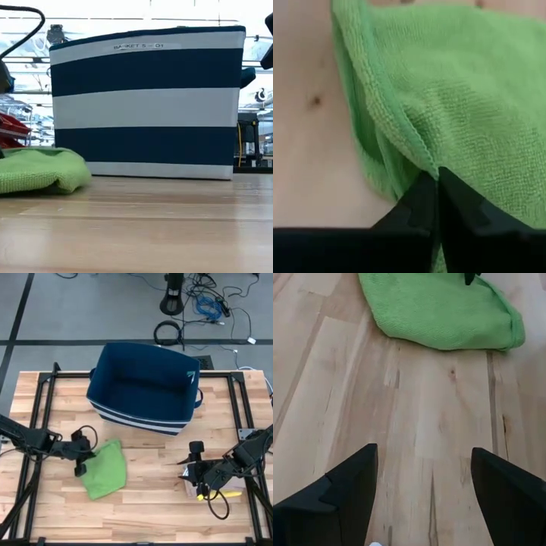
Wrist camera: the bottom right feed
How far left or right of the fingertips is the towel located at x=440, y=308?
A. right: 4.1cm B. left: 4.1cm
A.
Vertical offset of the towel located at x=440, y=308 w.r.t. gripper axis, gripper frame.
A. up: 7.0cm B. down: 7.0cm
A.
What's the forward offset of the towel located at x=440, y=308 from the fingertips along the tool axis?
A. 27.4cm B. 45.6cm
A.
